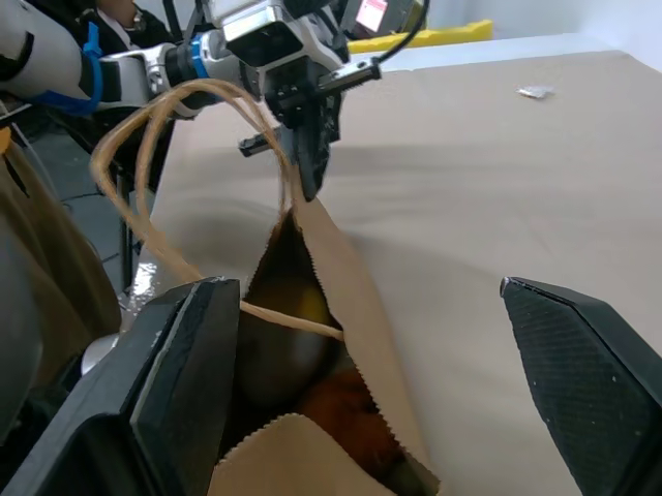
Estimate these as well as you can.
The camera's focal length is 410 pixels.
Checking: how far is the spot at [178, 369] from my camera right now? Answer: 63 mm
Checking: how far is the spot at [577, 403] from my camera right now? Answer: 72 mm
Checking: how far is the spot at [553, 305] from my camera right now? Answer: 78 mm
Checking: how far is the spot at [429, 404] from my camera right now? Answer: 238 mm
